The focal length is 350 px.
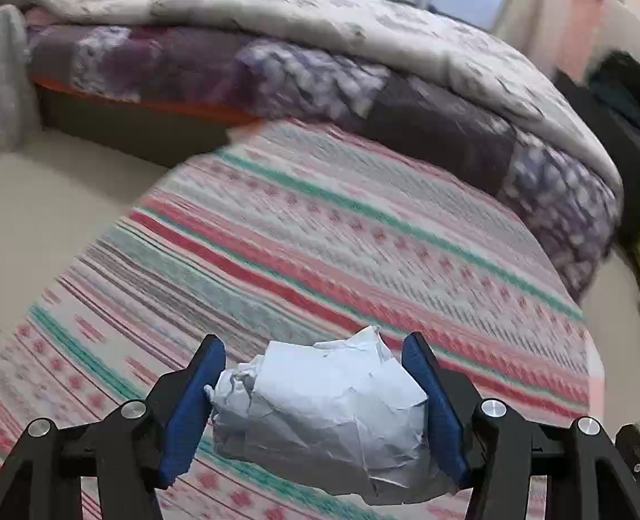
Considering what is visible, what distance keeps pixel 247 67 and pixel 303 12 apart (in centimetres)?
19.9

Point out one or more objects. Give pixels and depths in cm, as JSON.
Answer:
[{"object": "striped blanket", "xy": [321, 243], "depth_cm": 38.3}, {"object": "crumpled white paper ball", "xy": [327, 417], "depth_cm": 7.9}]

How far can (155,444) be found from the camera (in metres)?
0.06

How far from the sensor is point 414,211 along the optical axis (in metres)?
0.43

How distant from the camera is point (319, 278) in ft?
1.15

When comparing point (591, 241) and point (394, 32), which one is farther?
point (394, 32)

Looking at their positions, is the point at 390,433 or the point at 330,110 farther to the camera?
the point at 330,110

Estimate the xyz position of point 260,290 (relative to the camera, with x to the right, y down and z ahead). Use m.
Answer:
(-0.057, 0.029, 0.330)

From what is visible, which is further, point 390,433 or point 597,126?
point 597,126

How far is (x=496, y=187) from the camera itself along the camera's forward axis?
52.3 cm

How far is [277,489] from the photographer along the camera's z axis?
21.7 cm

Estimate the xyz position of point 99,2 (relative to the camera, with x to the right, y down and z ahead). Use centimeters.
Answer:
(-70.5, -82.8, 70.9)

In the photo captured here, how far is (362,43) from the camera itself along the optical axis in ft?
1.85

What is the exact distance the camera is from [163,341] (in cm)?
27.6

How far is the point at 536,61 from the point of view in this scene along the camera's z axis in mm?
1753

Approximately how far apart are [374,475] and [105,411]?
0.25 metres

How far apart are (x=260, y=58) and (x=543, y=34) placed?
7.303 feet

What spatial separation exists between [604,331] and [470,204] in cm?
69.3
